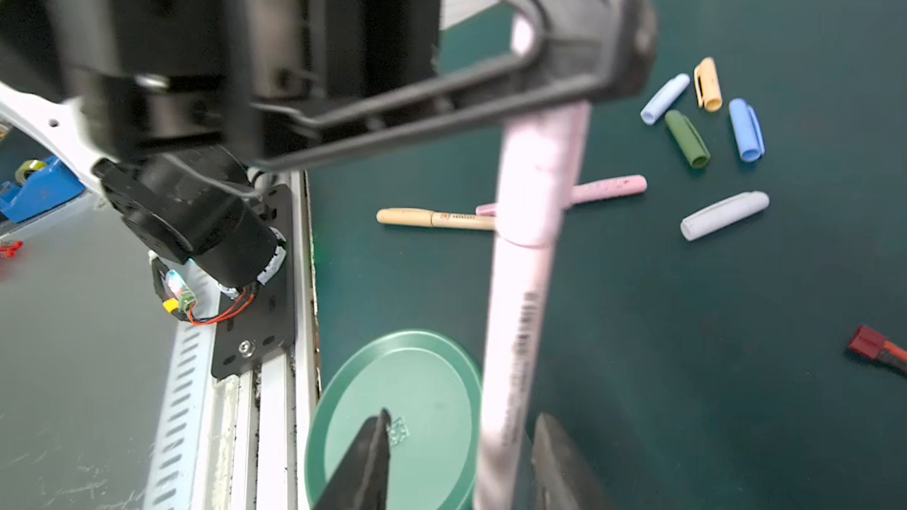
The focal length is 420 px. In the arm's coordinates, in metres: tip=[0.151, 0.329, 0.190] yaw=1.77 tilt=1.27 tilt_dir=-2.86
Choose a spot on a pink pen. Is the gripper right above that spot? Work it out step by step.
Pink pen: at (515, 330)
Where the gripper would land: (476, 463)
Offset right in the image ~ 0.017 m
Offset up in the image ~ 0.015 m
Image right, in the arm's axes = (cos(yaw), sin(yaw)) = (cos(1.77), sin(1.77)) = (-0.198, 0.980)
Image up, in the arm's axes = (-sin(yaw), cos(yaw)) = (-0.980, -0.198)
Move = offset right * image right + offset up * image up = 0.017 * (-0.198, 0.980) + 0.015 * (-0.980, -0.198) = (-0.018, 0.014) m
New position = tip + move = (0.151, 0.329) + (-0.018, 0.014) = (0.133, 0.343) m
Distance to move = sqrt((-0.018)**2 + 0.014**2) = 0.023 m
Lined up (within 0.02 m)? 0.023 >= 0.02, so no
